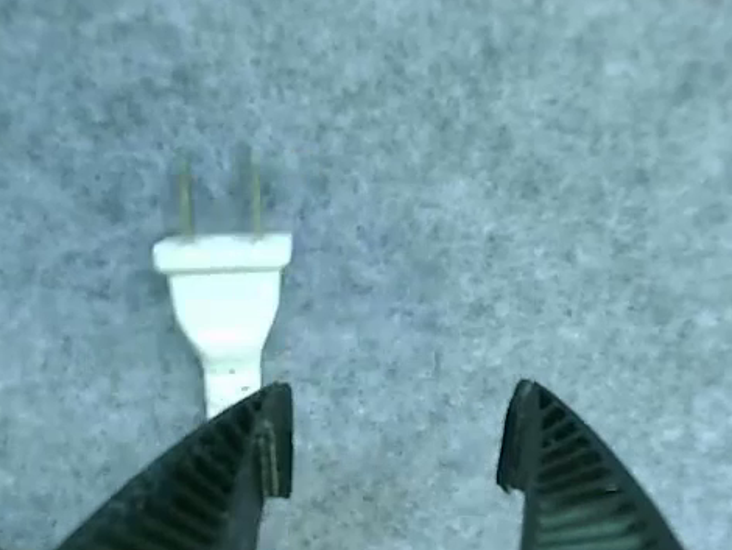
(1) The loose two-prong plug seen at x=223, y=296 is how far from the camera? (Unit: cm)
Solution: 13.5 centimetres
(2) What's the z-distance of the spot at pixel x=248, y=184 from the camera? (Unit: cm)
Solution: 13.0 centimetres
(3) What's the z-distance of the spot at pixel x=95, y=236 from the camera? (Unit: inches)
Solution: 5.1 inches
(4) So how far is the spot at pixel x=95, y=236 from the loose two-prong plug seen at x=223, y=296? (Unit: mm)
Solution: 26 millimetres
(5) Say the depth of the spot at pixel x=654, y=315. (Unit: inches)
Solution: 5.8 inches
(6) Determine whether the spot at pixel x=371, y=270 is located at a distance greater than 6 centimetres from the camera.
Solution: yes
